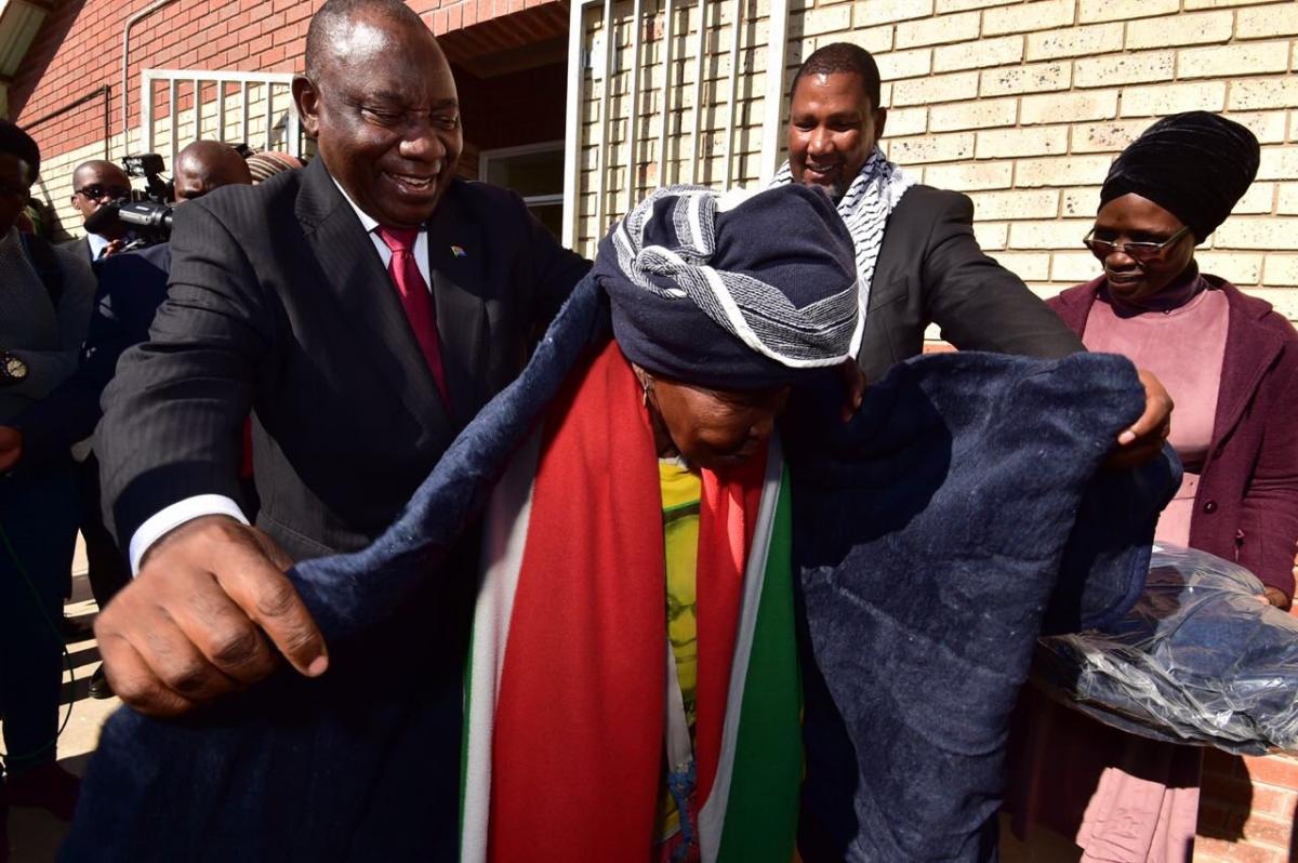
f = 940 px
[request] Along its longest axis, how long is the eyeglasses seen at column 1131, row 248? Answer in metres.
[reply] approximately 0.15 m
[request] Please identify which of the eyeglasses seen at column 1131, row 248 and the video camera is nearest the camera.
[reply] the eyeglasses
